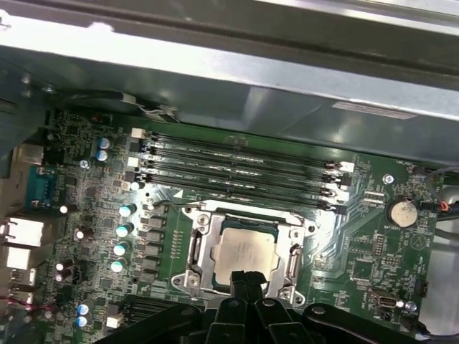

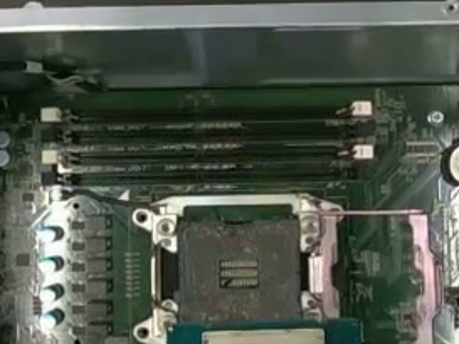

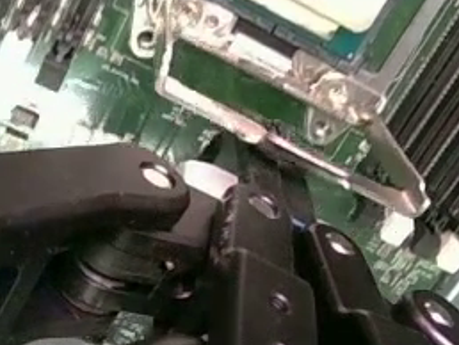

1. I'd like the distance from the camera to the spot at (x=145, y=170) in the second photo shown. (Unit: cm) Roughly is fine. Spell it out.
Thirty-three centimetres
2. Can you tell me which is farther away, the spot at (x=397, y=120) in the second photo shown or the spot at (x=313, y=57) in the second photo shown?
The spot at (x=397, y=120) in the second photo shown
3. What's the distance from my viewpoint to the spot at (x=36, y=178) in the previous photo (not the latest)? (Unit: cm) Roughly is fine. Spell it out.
Thirty-three centimetres
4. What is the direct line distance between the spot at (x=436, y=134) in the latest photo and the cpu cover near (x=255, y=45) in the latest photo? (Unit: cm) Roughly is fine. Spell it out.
Six centimetres
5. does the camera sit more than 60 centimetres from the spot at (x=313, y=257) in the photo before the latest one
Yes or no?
No
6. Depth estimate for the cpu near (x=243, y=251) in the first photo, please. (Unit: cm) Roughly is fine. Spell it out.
Twenty-one centimetres
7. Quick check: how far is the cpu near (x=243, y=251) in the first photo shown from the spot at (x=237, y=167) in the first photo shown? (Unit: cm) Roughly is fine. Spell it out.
Six centimetres
